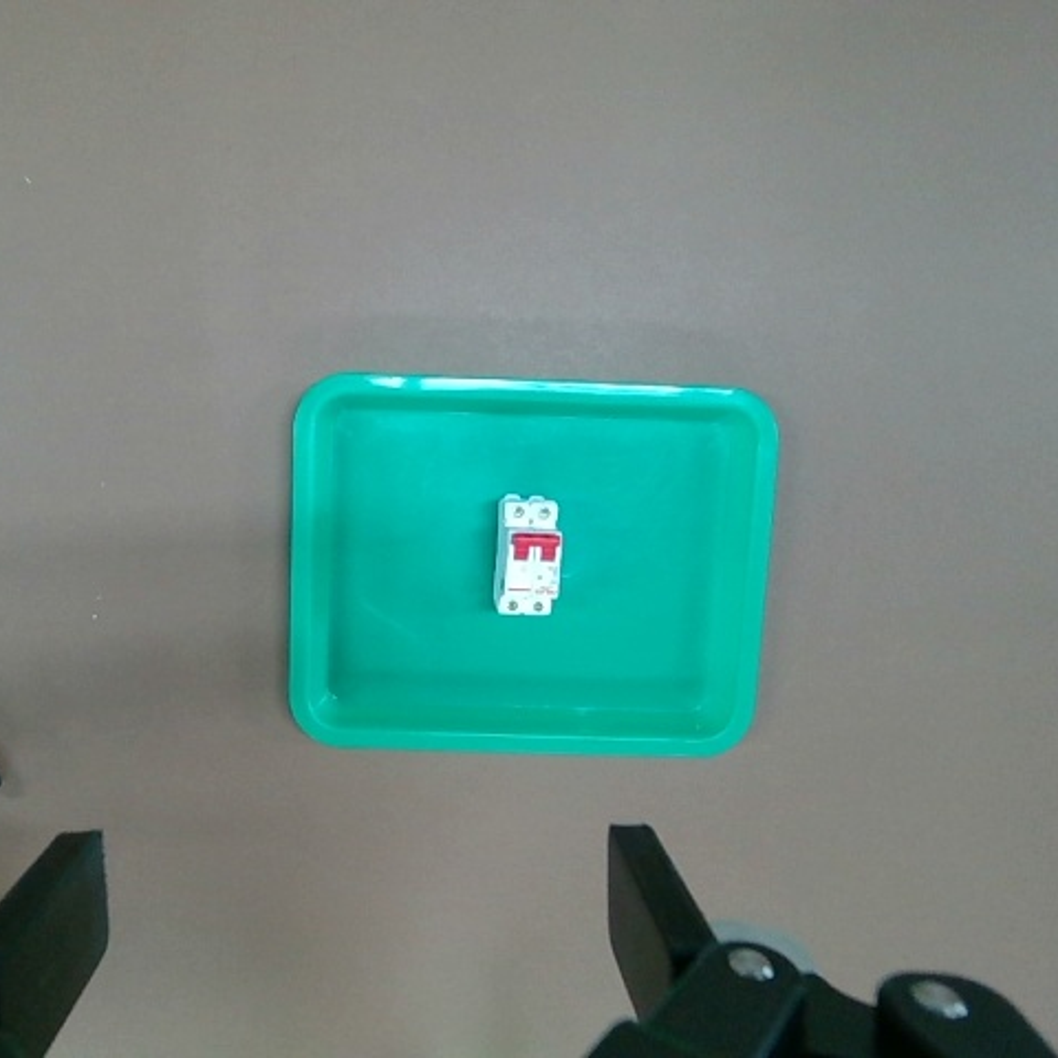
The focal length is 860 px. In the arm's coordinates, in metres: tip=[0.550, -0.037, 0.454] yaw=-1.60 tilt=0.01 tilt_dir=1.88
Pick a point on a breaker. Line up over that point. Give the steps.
Breaker: pixel (534, 558)
Where the gripper would land: (400, 538)
Error right in the picture ~ 0.088 m
Error up in the picture ~ -0.006 m
Picture right, in the arm's axes = (cos(yaw), sin(yaw)) = (cos(-1.60), sin(-1.60)) = (-0.029, -1.000)
Picture up, in the arm's axes = (-sin(yaw), cos(yaw)) = (1.000, -0.029)
Move = error right * picture right + error up * picture up = 0.088 * (-0.029, -1.000) + (-0.006) * (1.000, -0.029) = (-0.009, -0.088) m
Target = tip + move = (0.550, -0.037) + (-0.009, -0.088) = (0.541, -0.125) m
Length of the move = sqrt((-0.009)**2 + (-0.088)**2) = 0.088 m
Lined up to begin with (within 0.02 m)? 0.088 >= 0.02, so no
